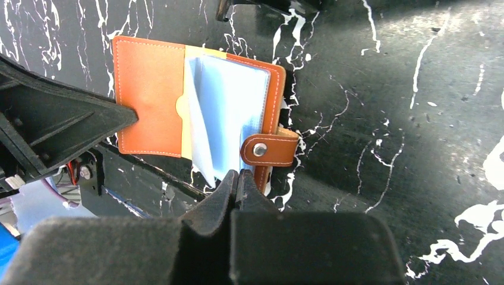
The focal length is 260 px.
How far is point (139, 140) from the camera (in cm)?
23.7
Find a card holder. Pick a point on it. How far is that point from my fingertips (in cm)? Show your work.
Where the fingertips would meet: pixel (238, 175), depth: about 14.9 cm
Card holder: pixel (182, 116), depth: about 22.8 cm
Ahead = object depth - fingertip depth = 22.8 - 14.9 = 7.9 cm
Right of the fingertips: about -5.4 cm
Down from the fingertips: about -4.3 cm
Distance = sqrt(ahead^2 + right^2 + down^2) = sqrt(7.9^2 + (-5.4)^2 + (-4.3)^2) = 10.5 cm
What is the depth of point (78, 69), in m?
0.311
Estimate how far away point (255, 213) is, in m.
0.035
